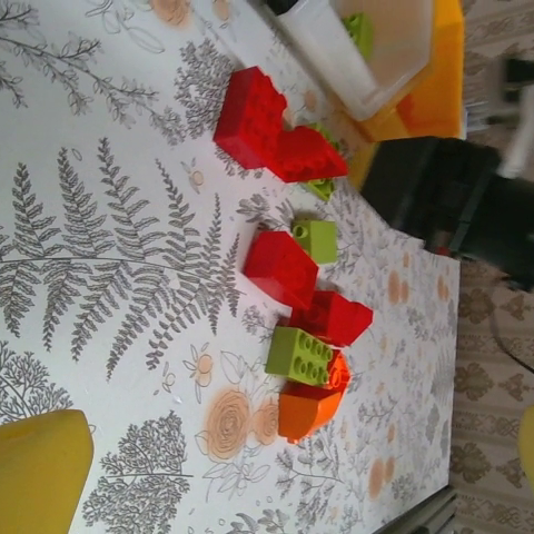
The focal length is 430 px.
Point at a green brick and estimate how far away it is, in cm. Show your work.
Location: (298, 356)
Edge pixels: (295, 381), (306, 333)
Apparent size = sqrt((306 - 295)^2 + (381 - 333)^2) = 49 px
Physical size: about 3.1 cm
Distance = focal length * physical size / apparent size = 430 * 3.1 / 49 = 27.2 cm
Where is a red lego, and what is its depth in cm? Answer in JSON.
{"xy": [278, 266], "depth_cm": 25.4}
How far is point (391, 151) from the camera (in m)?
0.268
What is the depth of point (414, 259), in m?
0.559
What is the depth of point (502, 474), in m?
0.733
